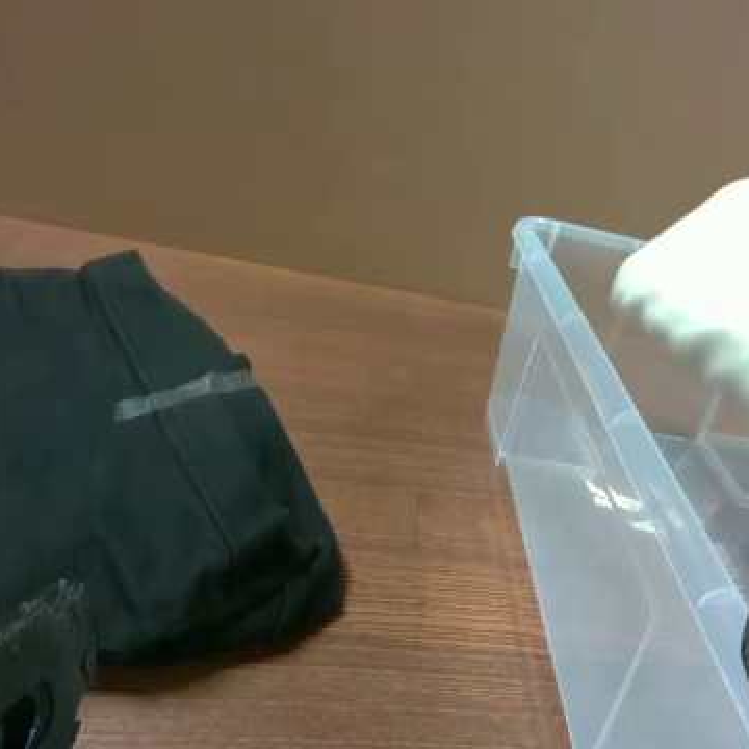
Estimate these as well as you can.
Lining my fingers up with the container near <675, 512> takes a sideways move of 7.5 centimeters right.
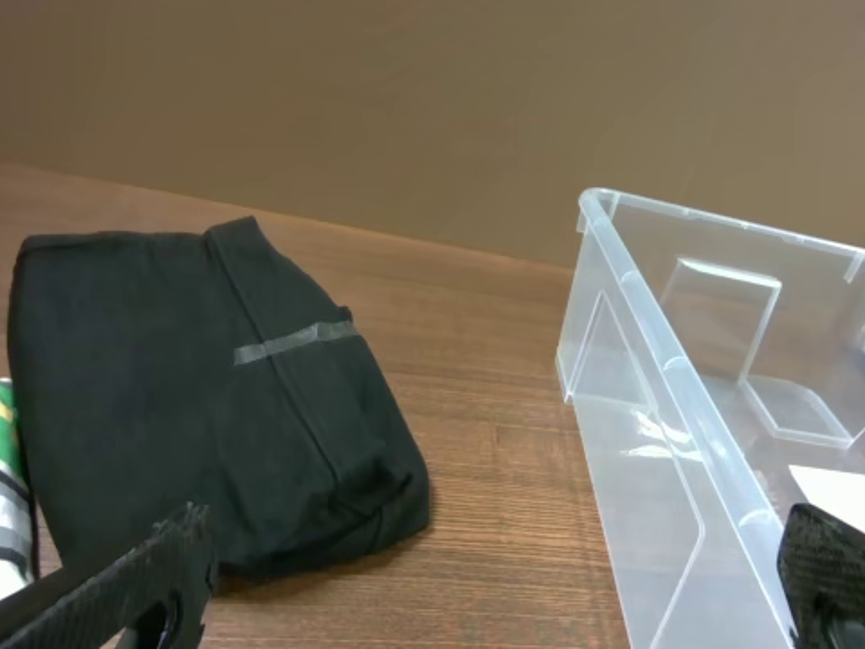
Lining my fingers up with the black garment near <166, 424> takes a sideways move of 15.7 centimeters left.
